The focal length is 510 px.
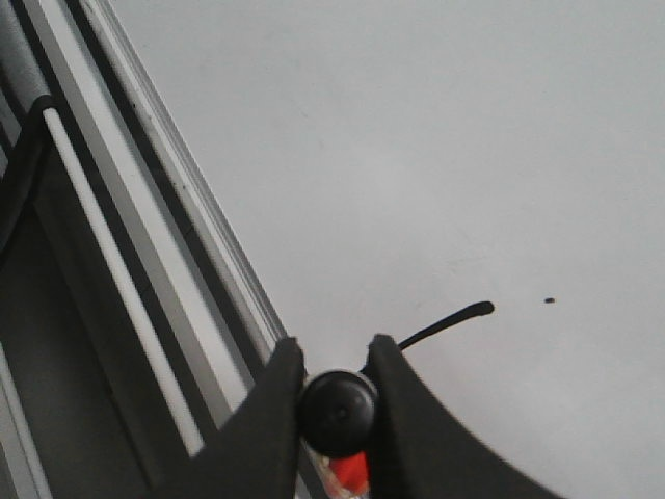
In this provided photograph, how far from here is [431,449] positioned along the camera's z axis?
7.0cm

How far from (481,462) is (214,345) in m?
0.220

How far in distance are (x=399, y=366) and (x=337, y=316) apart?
121 mm

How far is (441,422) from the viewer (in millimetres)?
78

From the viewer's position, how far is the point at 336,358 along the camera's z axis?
0.708 feet

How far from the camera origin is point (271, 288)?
0.769 feet

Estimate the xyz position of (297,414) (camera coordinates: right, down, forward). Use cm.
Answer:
(-0.6, 2.9, 8.4)

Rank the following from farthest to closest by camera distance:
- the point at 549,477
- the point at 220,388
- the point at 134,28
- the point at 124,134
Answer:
the point at 124,134 > the point at 134,28 > the point at 220,388 > the point at 549,477

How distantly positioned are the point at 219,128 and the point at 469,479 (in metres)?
0.220

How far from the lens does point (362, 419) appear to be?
86 millimetres

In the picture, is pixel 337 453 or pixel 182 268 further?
pixel 182 268

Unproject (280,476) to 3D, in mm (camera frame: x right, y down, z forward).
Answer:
(-7, 30, 65)

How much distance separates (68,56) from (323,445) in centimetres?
33.4

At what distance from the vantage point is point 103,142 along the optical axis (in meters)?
0.309

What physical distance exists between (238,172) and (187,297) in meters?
0.079

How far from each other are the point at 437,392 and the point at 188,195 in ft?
0.506

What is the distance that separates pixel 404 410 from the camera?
8.1 cm

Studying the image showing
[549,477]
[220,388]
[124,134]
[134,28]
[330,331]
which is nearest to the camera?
[549,477]

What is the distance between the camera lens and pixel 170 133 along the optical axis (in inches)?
10.70

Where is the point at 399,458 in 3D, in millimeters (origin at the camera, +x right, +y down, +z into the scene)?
(9, 30, 69)

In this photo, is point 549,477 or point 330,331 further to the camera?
point 330,331

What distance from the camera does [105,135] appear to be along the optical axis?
12.22 inches

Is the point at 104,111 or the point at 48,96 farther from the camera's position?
the point at 48,96
